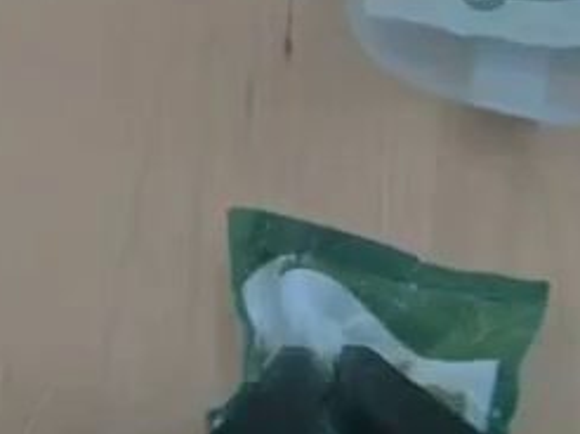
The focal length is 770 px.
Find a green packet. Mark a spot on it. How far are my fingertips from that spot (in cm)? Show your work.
Where the fingertips would meet: at (318, 406), depth ≈ 10.9 cm
Green packet: at (333, 291), depth ≈ 11.3 cm
Ahead = object depth - fingertip depth = 11.3 - 10.9 = 0.4 cm
Right of the fingertips ≈ 0.3 cm
Down from the fingertips ≈ -1.6 cm
Distance = √(ahead² + right² + down²) = √(0.4² + 0.3² + (-1.6)²) = 1.7 cm
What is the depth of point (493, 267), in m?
0.116
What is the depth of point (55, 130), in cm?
12.0
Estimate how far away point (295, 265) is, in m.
0.114
